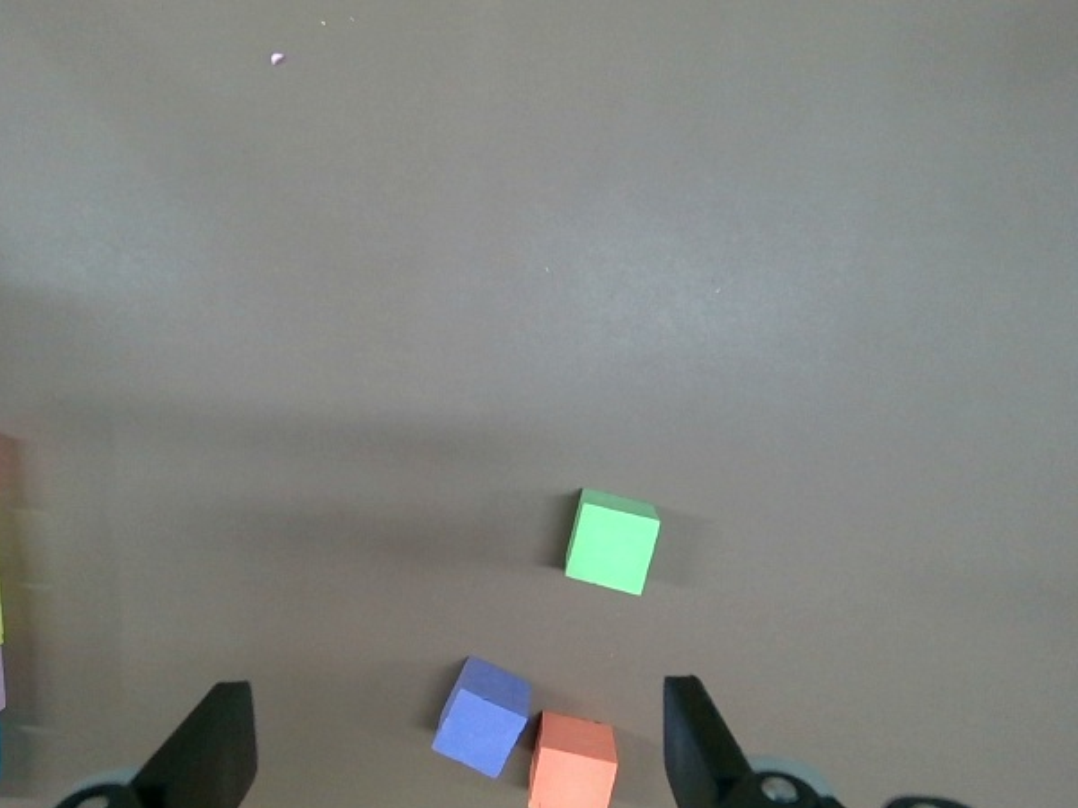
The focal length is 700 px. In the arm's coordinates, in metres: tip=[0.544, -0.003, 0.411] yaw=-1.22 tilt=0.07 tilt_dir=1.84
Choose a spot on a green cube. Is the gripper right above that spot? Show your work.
Green cube: pixel (611, 541)
Where the gripper would land: (525, 451)
Error right in the image ≈ 0.067 m
Error up in the image ≈ -0.062 m
Image right, in the arm's axes = (cos(yaw), sin(yaw)) = (cos(-1.22), sin(-1.22)) = (0.344, -0.939)
Image up, in the arm's axes = (-sin(yaw), cos(yaw)) = (0.939, 0.344)
Move = error right · image right + error up · image up = 0.067 · (0.344, -0.939) + (-0.062) · (0.939, 0.344) = (-0.035, -0.084) m
New position = tip + move = (0.544, -0.003) + (-0.035, -0.084) = (0.509, -0.087) m
Distance to move = √((-0.035)² + (-0.084)²) = 0.091 m
Lined up (within 0.02 m)? 0.091 ≥ 0.02, so no
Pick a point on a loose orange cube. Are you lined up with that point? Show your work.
Loose orange cube: pixel (574, 771)
Where the gripper would land: (525, 451)
Error right in the image ≈ 0.039 m
Error up in the image ≈ -0.251 m
Image right, in the arm's axes = (cos(yaw), sin(yaw)) = (cos(-1.22), sin(-1.22)) = (0.344, -0.939)
Image up, in the arm's axes = (-sin(yaw), cos(yaw)) = (0.939, 0.344)
Move = error right · image right + error up · image up = 0.039 · (0.344, -0.939) + (-0.251) · (0.939, 0.344) = (-0.222, -0.123) m
New position = tip + move = (0.544, -0.003) + (-0.222, -0.123) = (0.322, -0.126) m
Distance to move = √((-0.222)² + (-0.123)²) = 0.254 m
Lined up (within 0.02 m)? 0.254 ≥ 0.02, so no
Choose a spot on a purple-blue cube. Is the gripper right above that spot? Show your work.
Purple-blue cube: pixel (482, 717)
Where the gripper would land: (525, 451)
Error right in the image ≈ -0.033 m
Error up in the image ≈ -0.204 m
Image right, in the arm's axes = (cos(yaw), sin(yaw)) = (cos(-1.22), sin(-1.22)) = (0.344, -0.939)
Image up, in the arm's axes = (-sin(yaw), cos(yaw)) = (0.939, 0.344)
Move = error right · image right + error up · image up = -0.033 · (0.344, -0.939) + (-0.204) · (0.939, 0.344) = (-0.203, -0.039) m
New position = tip + move = (0.544, -0.003) + (-0.203, -0.039) = (0.341, -0.042) m
Distance to move = √((-0.203)² + (-0.039)²) = 0.207 m
Lined up (within 0.02 m)? 0.207 ≥ 0.02, so no
